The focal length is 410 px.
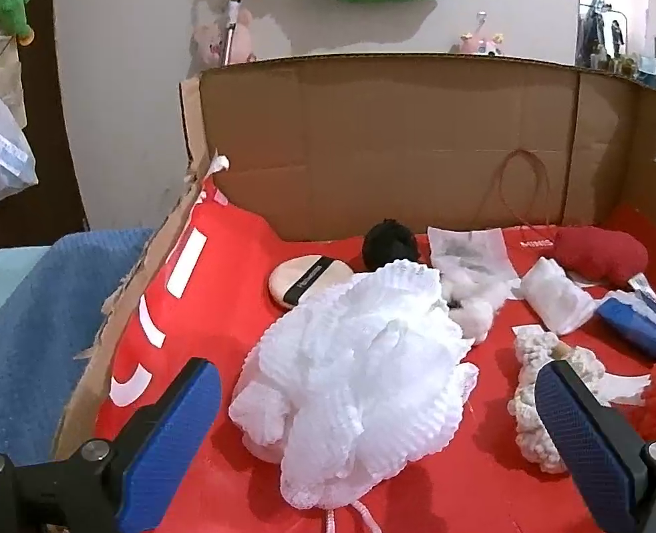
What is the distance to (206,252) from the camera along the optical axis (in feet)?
0.776

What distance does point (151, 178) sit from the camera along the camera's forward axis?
1.298m

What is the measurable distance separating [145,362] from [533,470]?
6.50 inches

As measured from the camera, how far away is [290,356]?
0.424 feet

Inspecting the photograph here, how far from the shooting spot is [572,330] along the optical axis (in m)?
0.200

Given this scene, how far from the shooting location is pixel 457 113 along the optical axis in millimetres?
262

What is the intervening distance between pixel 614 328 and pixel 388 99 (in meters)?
0.206

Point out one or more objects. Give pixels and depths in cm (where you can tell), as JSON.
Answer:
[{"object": "white bath pouf", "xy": [360, 385], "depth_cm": 11.7}, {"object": "powder puff", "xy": [303, 278], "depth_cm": 24.9}, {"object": "cream scrunchie", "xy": [526, 407]}, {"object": "cardboard box", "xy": [433, 137], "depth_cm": 27.2}]

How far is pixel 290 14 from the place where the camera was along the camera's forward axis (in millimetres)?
1003

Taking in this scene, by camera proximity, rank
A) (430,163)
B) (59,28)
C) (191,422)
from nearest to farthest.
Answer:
1. (191,422)
2. (430,163)
3. (59,28)

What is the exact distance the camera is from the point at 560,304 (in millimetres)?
202

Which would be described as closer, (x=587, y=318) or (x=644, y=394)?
(x=644, y=394)

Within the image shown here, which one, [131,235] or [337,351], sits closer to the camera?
[337,351]

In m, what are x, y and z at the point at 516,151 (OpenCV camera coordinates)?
(0.140, -0.086, 0.276)

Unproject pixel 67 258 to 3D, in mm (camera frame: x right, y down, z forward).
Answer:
(-229, -5, 310)

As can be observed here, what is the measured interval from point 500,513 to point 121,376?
14.9cm

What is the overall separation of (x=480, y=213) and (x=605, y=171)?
0.392 ft

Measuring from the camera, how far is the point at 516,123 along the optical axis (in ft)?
0.868
